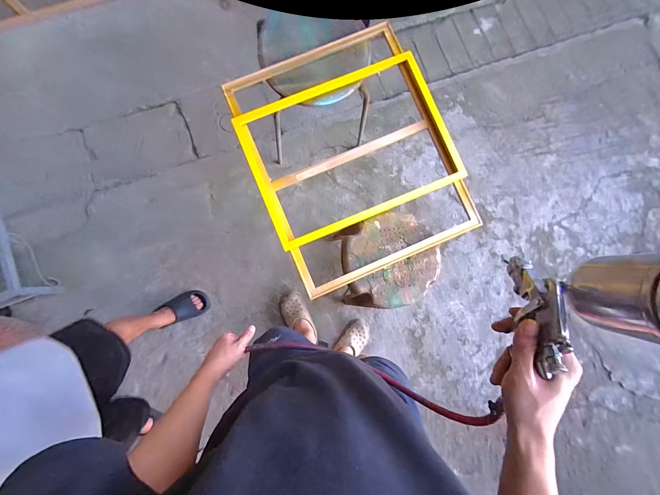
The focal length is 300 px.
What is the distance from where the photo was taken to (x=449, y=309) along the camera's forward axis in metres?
1.404

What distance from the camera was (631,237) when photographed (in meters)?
1.514

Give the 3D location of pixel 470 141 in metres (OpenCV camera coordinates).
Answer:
(0.714, -0.538, 1.501)

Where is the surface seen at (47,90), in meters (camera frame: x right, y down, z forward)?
(-1.307, -0.728, 1.367)

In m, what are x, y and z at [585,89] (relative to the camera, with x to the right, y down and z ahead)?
(1.372, -0.847, 1.586)

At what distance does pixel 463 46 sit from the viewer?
1527mm

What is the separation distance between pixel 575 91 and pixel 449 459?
196.5 centimetres

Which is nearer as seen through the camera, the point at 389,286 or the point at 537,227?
the point at 389,286

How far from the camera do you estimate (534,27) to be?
5.268 feet

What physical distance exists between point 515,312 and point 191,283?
1.313 meters

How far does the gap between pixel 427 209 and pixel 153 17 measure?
1588mm

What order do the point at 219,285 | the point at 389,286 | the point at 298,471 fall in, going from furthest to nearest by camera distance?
the point at 219,285
the point at 389,286
the point at 298,471

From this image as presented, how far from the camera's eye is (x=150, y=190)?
52.86 inches

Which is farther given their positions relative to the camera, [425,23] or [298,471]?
[425,23]

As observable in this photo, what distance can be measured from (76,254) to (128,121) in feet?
2.161

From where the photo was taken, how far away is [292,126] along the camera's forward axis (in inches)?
54.45

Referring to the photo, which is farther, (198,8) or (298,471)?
(198,8)

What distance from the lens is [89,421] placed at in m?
0.638

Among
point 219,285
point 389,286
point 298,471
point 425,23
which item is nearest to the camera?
point 298,471

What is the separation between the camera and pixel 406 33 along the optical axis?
4.988 feet

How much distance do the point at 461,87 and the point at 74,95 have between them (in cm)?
187.6

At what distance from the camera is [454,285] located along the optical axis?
1.415 metres

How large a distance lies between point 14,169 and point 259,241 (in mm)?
1037
